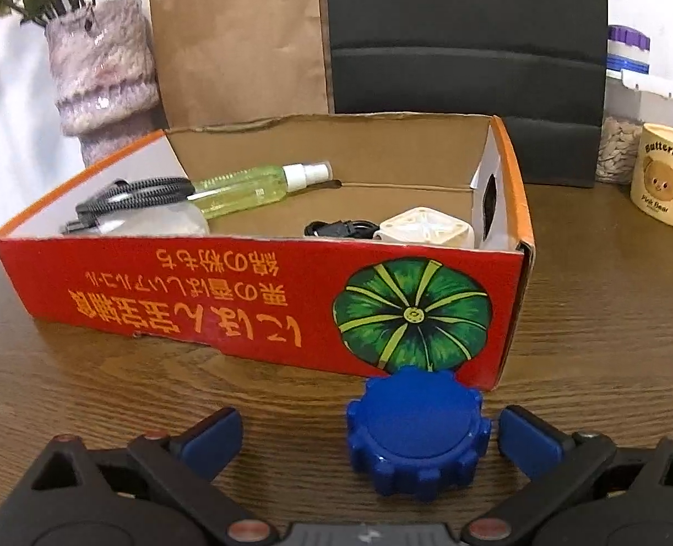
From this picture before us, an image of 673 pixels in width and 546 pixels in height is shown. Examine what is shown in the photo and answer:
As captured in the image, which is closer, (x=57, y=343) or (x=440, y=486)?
(x=440, y=486)

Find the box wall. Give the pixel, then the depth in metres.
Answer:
[264,295], 0.163 metres

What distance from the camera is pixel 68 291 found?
210 mm

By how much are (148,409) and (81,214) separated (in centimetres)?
15.3

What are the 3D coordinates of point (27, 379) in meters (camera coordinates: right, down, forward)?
(-0.195, 0.060, 0.197)

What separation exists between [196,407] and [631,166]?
1.442 ft

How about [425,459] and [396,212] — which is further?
[396,212]

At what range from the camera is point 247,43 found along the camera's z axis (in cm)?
37.3

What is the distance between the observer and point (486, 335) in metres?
0.14

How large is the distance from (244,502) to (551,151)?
0.37 m

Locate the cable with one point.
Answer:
(341,229)

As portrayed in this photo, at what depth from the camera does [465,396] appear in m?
0.14

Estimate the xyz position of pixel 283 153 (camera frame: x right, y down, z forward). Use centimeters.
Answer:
(-5.1, -11.2, 37.2)

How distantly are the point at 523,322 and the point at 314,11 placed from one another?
1.169ft

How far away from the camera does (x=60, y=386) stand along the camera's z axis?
190 mm

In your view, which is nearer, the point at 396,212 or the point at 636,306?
the point at 636,306

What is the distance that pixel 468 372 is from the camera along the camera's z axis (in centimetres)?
15.7

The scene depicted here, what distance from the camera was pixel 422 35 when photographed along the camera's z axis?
1.019 ft

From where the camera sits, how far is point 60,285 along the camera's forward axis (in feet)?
0.69
